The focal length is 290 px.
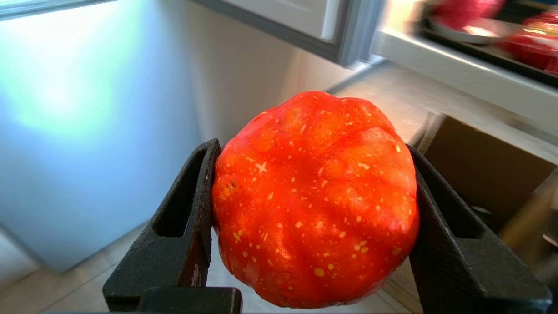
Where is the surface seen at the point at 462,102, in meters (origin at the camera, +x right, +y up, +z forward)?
(1.162, 0.349, 1.859)

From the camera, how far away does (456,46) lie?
45.3 cm

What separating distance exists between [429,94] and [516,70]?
1650mm

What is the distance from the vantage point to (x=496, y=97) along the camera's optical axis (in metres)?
0.42

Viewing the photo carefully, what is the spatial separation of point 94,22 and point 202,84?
14.18 inches

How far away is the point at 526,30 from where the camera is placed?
15.90 inches

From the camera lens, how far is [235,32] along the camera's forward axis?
1040 millimetres

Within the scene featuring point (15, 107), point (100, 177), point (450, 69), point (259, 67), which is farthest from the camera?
point (259, 67)

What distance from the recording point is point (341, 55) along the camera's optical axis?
18.16 inches

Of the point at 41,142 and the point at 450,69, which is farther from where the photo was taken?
the point at 41,142

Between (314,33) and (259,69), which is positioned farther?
(259,69)

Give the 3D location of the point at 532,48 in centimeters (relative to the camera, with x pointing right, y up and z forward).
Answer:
(34.1, 14.5, 39.5)

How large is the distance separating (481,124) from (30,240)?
83.18 inches

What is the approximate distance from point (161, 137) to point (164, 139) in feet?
0.05

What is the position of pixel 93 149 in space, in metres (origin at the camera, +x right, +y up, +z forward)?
(-0.520, 0.023, 0.831)

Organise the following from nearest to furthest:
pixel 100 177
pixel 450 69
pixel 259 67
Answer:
pixel 450 69 → pixel 100 177 → pixel 259 67

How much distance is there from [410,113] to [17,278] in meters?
1.93

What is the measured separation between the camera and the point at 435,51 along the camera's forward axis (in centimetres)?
45.4

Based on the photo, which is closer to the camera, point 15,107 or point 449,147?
point 15,107

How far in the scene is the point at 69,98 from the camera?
2.360ft

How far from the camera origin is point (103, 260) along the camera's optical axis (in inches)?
41.01

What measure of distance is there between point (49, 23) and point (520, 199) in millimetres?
1414

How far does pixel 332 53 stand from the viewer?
476 mm
